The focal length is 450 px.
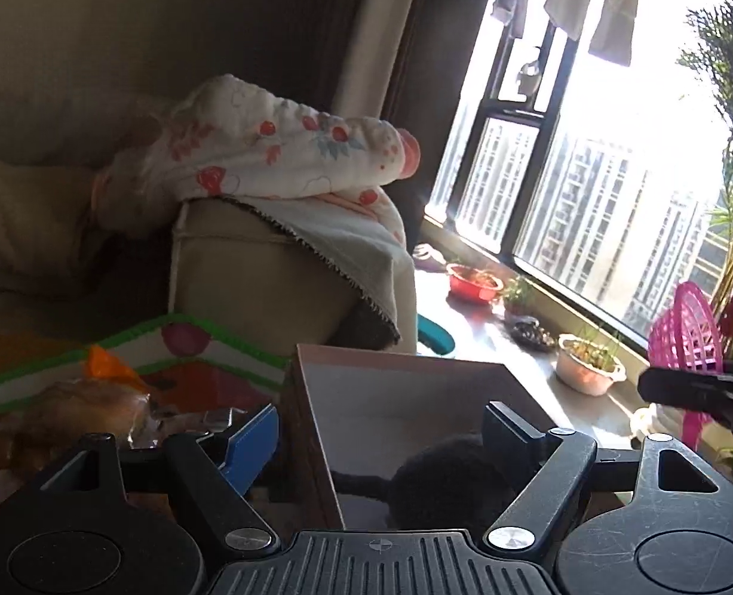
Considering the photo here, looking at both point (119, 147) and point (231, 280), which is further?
point (119, 147)

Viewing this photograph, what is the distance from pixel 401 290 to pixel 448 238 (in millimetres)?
2728

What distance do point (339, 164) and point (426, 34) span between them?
0.597 metres

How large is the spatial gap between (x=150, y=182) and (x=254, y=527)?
44.0 centimetres

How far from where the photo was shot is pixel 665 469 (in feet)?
0.249

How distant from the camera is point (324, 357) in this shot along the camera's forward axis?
336 mm

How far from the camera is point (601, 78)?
2107 mm

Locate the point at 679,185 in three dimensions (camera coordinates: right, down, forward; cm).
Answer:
(154.7, -56.3, 176.8)

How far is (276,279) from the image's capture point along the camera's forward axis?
0.407 meters

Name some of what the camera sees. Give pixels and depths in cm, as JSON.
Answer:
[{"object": "sofa", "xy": [258, 266], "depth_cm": 39.7}, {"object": "box", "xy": [408, 403], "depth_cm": 37.7}]

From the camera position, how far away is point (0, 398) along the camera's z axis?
24.6cm

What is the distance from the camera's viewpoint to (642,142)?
76.21 inches

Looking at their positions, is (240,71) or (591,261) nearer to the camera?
(240,71)

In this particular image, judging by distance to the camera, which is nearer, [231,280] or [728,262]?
[231,280]

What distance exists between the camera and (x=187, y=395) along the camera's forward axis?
13.17 inches

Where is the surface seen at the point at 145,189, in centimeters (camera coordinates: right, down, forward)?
(-23.2, -11.3, 41.8)

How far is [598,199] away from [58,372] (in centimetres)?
253.5

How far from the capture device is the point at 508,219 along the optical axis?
275.4 centimetres
